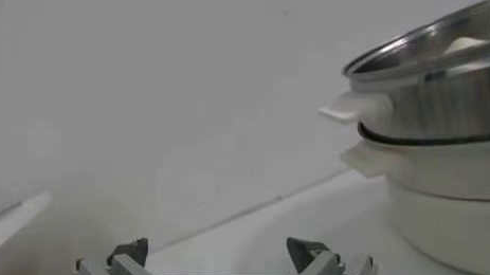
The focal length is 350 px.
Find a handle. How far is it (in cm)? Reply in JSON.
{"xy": [356, 107], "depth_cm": 32.5}
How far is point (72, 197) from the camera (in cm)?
69.5
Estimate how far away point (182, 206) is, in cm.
70.0
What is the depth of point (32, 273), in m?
0.736
